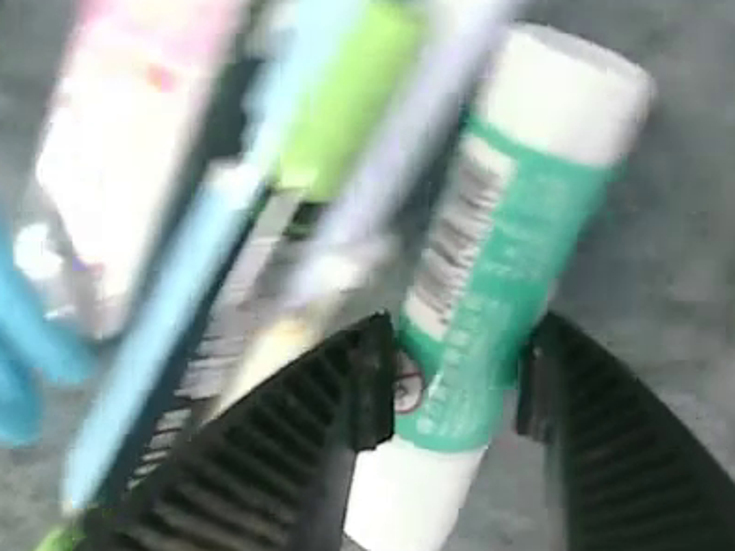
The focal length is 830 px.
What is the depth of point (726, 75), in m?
0.116
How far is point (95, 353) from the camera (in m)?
0.134
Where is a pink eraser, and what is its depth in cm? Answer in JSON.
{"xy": [125, 82], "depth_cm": 10.1}
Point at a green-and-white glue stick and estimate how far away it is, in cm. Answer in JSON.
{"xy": [515, 193], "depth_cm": 10.7}
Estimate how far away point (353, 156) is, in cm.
10.5
